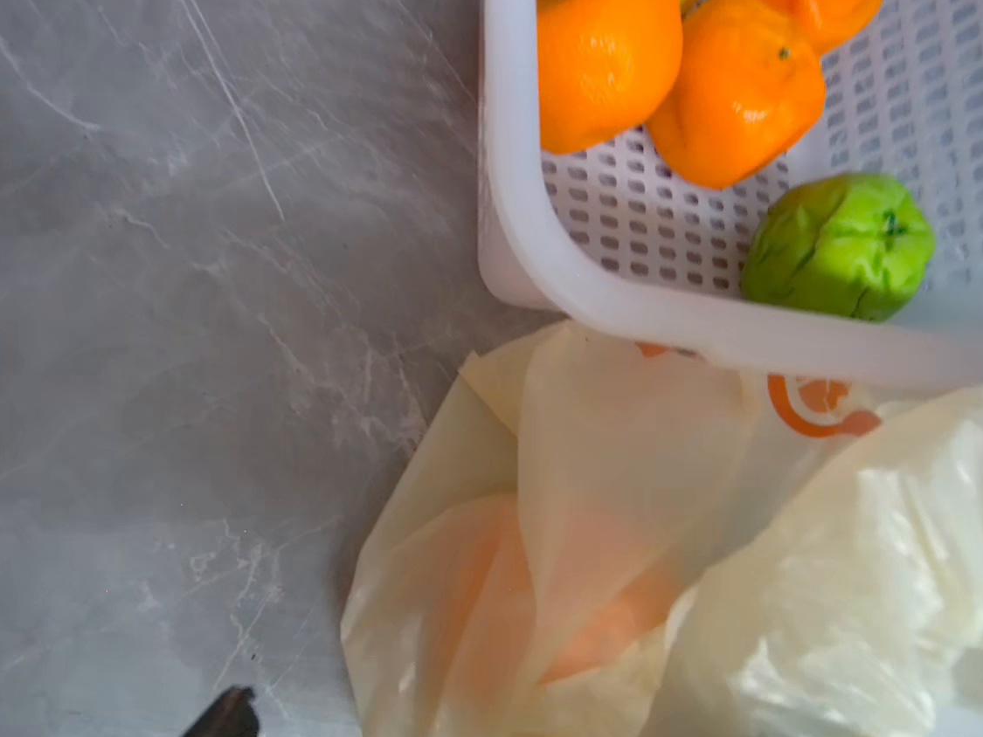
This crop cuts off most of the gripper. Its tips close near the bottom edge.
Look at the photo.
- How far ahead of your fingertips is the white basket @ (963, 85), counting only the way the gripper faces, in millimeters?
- 232 mm forward.
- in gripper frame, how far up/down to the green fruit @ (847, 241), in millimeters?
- Move 31 mm up.
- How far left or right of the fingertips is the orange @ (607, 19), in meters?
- Something like 0.05 m right.
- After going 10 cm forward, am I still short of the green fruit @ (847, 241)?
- Yes.
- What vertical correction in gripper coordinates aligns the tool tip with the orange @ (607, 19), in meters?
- It's 0.10 m up in the gripper's frame.
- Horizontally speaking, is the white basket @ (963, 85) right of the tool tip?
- Yes.
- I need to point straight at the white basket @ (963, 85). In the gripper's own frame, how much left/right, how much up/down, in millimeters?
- You'd move 229 mm right and 83 mm up.
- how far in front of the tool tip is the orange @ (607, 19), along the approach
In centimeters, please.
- 17 cm ahead.
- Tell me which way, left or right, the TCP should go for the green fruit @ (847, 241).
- Pretty sure it's right.
